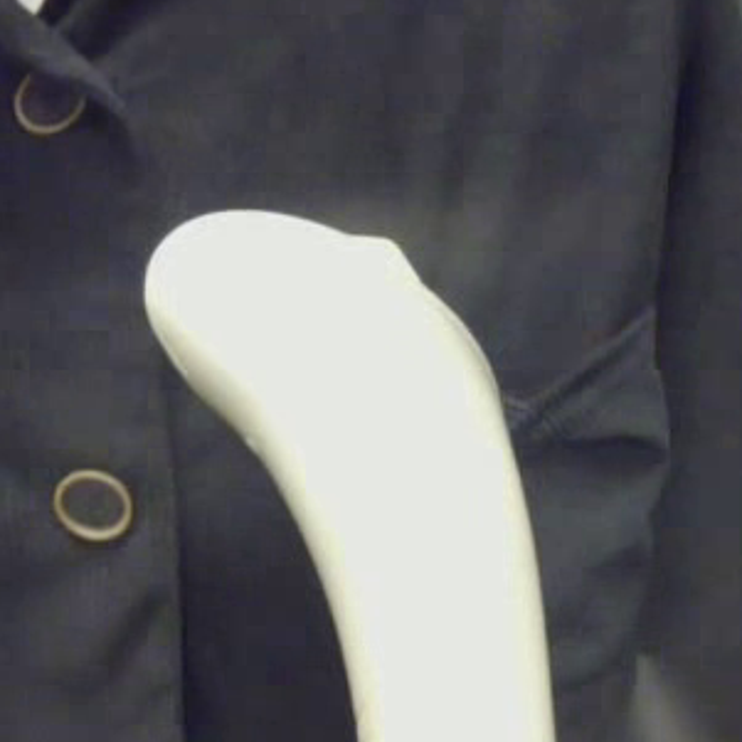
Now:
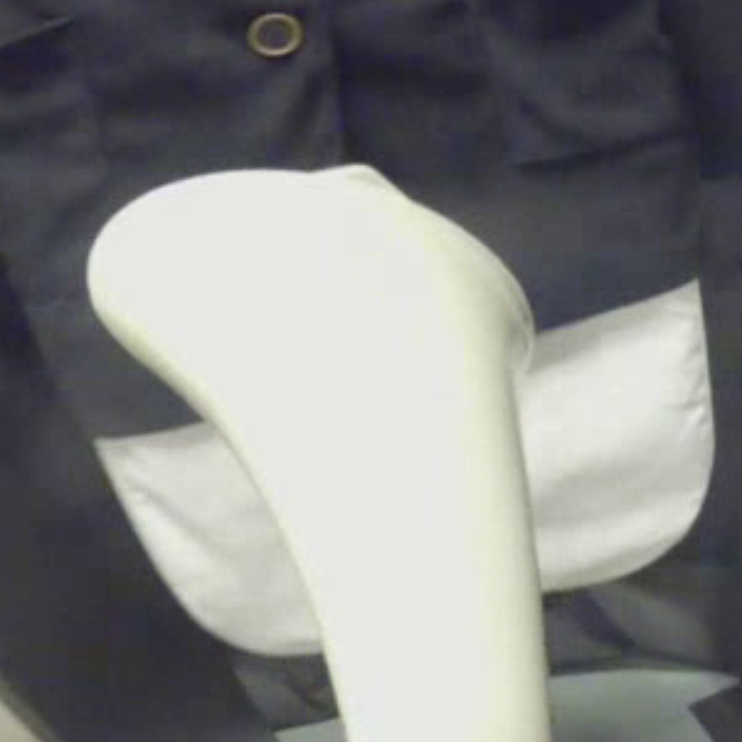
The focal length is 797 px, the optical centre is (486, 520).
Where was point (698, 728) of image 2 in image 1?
out of view
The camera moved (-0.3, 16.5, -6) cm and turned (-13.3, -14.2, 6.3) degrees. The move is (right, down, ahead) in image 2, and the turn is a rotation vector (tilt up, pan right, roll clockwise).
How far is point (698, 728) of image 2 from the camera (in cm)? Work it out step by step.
Same point in image 1: out of view, so can't triangulate
Depth ≈ 111.1 cm
